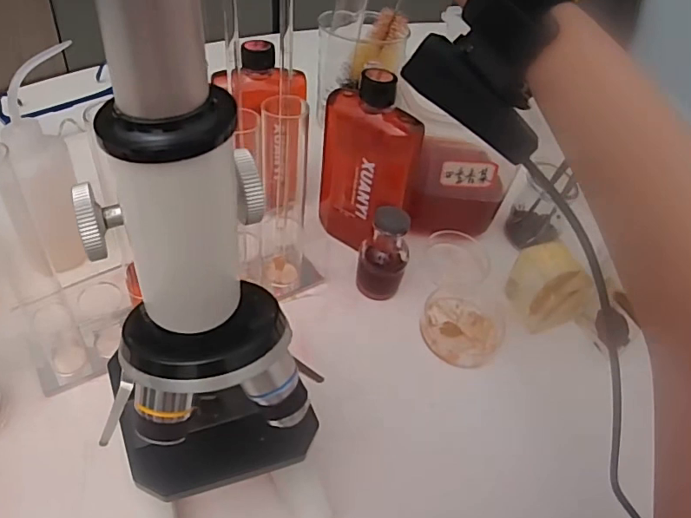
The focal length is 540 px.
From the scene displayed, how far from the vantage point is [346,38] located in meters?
0.496

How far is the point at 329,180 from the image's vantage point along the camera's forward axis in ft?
1.414

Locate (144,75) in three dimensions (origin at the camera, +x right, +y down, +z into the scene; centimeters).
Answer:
(-4.6, -4.6, 11.8)

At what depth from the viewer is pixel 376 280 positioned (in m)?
0.414

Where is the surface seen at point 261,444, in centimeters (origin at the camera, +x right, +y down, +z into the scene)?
(-3.6, 8.3, 22.8)

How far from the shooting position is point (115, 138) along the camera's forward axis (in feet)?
0.412

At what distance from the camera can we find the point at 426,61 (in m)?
0.240

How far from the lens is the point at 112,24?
10.9 centimetres

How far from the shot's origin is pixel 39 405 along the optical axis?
30.8 cm

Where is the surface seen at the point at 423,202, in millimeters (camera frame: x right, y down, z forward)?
(71, -51, 473)

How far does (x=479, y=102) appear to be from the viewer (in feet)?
0.784

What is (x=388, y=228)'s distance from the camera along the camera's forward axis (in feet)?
1.256
